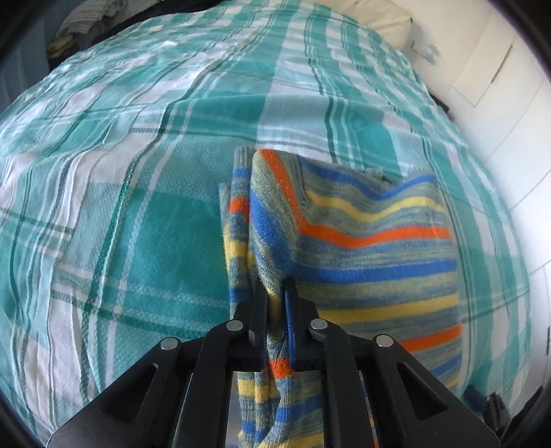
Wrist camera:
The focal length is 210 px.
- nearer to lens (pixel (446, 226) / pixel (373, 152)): pixel (446, 226)
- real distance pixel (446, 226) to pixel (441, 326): 0.080 meters
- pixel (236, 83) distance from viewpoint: 0.226 meters
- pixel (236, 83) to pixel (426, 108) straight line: 0.631 meters
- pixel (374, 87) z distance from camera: 0.420 meters
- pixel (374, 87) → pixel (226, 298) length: 0.595 meters
